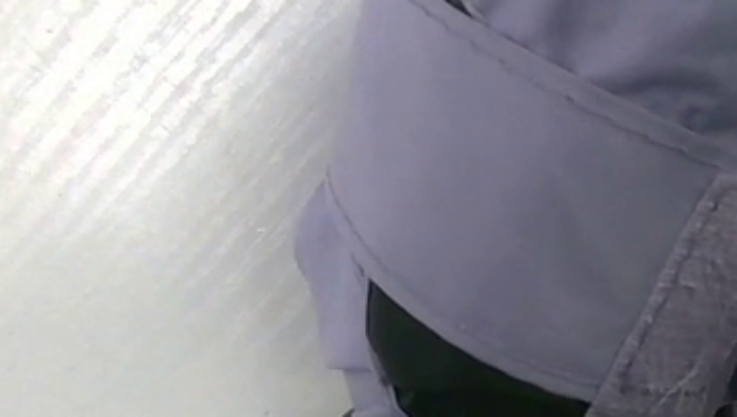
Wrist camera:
Seen from the camera, the closure strap at column 597, row 246 lies at a depth of 8.7 cm.
In this image, the spot at pixel column 79, row 407 is behind the spot at pixel column 378, row 304 by roughly 6.7 cm.
The spot at pixel column 678, row 228 sits 8.5 cm from the camera.
In the real scene, the spot at pixel column 618, row 133 and the spot at pixel column 79, row 407 are separated by 11.8 cm, point to point.
In this photo, of the spot at pixel column 308, row 172 and the spot at pixel column 618, row 133, the more distant one is the spot at pixel column 308, row 172.
Looking through the camera, the spot at pixel column 589, row 226 is about 8.6 cm away.
The distance separating the spot at pixel column 589, row 226 and the closure strap at column 597, row 246 is roughly 0.2 cm.
